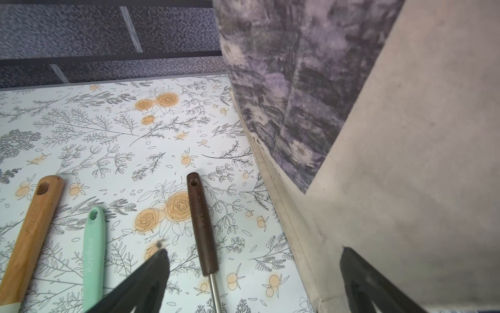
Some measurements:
up or down, gripper frame, gripper line to the tote bag seen at 379,136, how far
Report lengths in cm. Number only. Count up as positive. +5.8
which way to nudge the arm for the tote bag seen at 379,136, left or right right
remaining fingertip advance to the tote bag seen at 379,136, in cm? Number only. 1.9
